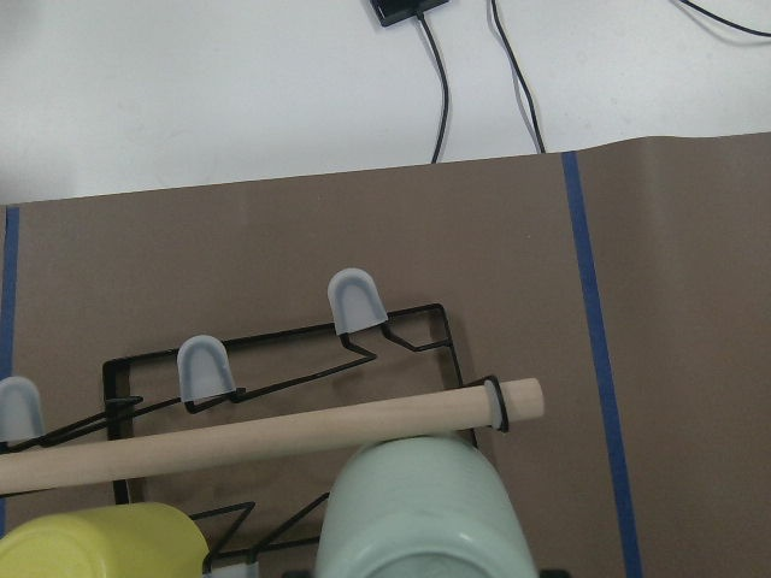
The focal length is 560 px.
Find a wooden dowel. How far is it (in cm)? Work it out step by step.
Position in the image: (464, 408)
Edge pixels: (243, 422), (248, 460)
Apparent size = sqrt((248 - 243)**2 + (460 - 422)**2) = 38 px
Real size ~ 1.3 cm
Depth = focal length * real size / apparent size = 560 * 1.3 / 38 = 19.2 cm
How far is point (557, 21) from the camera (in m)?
0.535
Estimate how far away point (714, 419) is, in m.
0.357
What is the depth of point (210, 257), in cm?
39.4
